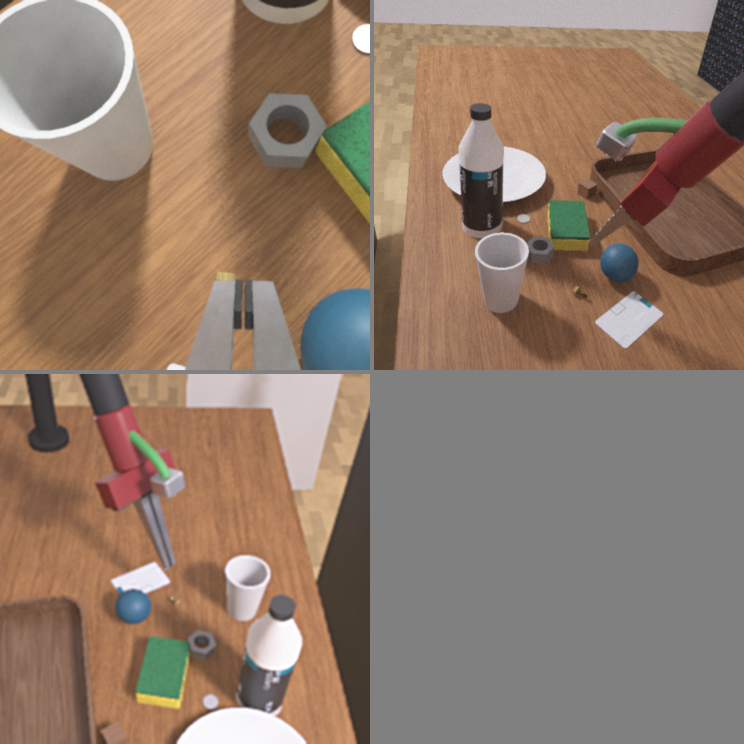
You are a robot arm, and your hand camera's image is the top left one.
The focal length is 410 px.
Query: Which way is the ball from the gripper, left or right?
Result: right
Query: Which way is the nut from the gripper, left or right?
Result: right
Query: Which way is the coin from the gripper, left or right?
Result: right
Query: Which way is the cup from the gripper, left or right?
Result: left
